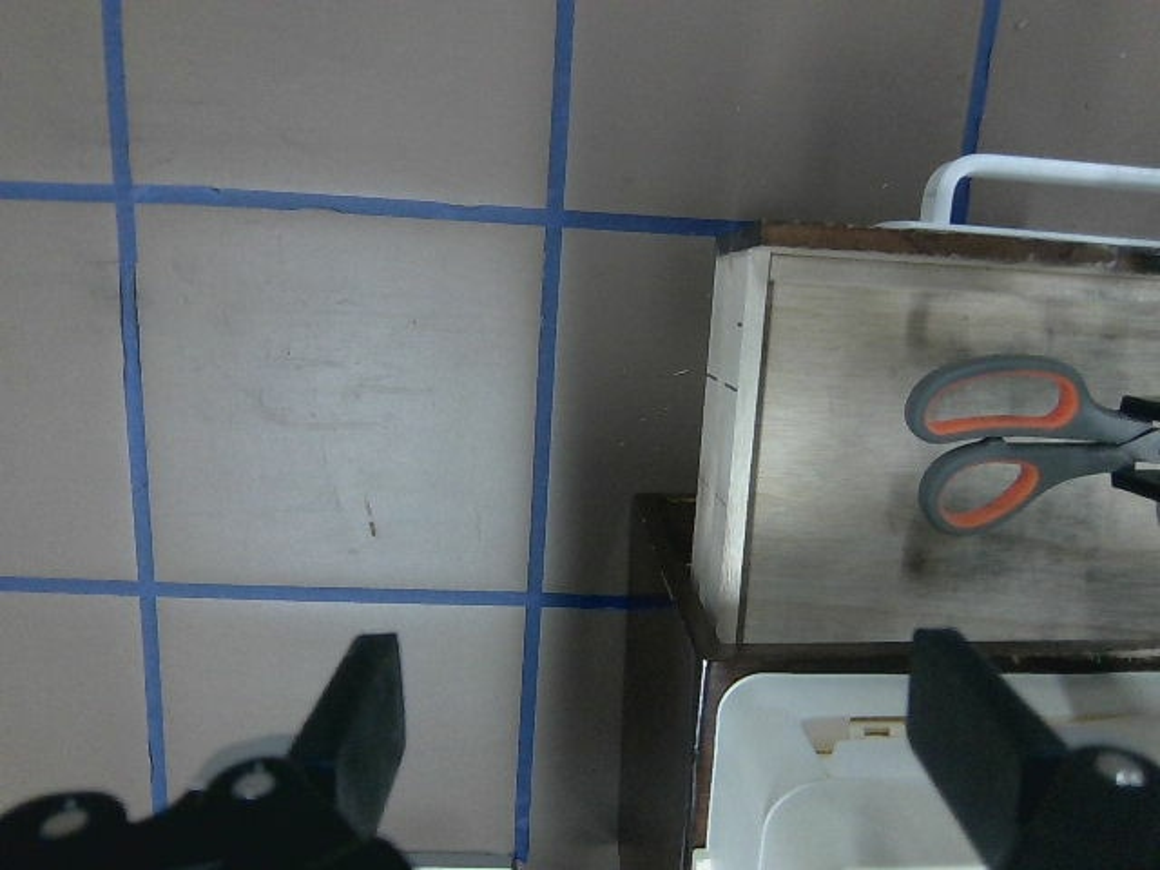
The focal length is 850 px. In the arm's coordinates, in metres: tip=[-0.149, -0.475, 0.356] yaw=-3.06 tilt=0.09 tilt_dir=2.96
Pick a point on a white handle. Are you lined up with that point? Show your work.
White handle: pixel (1001, 167)
Spot straight below the gripper: (576, 362)
Error right in the image: about 0.170 m
Error up in the image: about 0.099 m
Image right, in the arm's axes = (cos(yaw), sin(yaw)) = (cos(-3.06), sin(-3.06)) = (-0.997, -0.082)
Image up, in the arm's axes = (-sin(yaw), cos(yaw)) = (0.082, -0.997)
Move = error right * image right + error up * image up = 0.170 * (-0.997, -0.082) + 0.099 * (0.082, -0.997) = (-0.161, -0.113) m
Target = tip + move = (-0.149, -0.475) + (-0.161, -0.113) = (-0.310, -0.588) m
Length of the move = sqrt((-0.161)^2 + (-0.113)^2) = 0.197 m
Lined up (within 0.02 m)? 0.197 >= 0.02, so no
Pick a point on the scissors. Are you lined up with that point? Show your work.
Scissors: pixel (1106, 439)
Spot straight below the gripper: (576, 362)
Error right in the image: about 0.214 m
Error up in the image: about -0.012 m
Image right, in the arm's axes = (cos(yaw), sin(yaw)) = (cos(-3.06), sin(-3.06)) = (-0.997, -0.082)
Image up, in the arm's axes = (-sin(yaw), cos(yaw)) = (0.082, -0.997)
Move = error right * image right + error up * image up = 0.214 * (-0.997, -0.082) + (-0.012) * (0.082, -0.997) = (-0.214, -0.006) m
Target = tip + move = (-0.149, -0.475) + (-0.214, -0.006) = (-0.363, -0.481) m
Length of the move = sqrt((-0.214)^2 + (-0.006)^2) = 0.214 m
Lined up (within 0.02 m)? 0.214 >= 0.02, so no
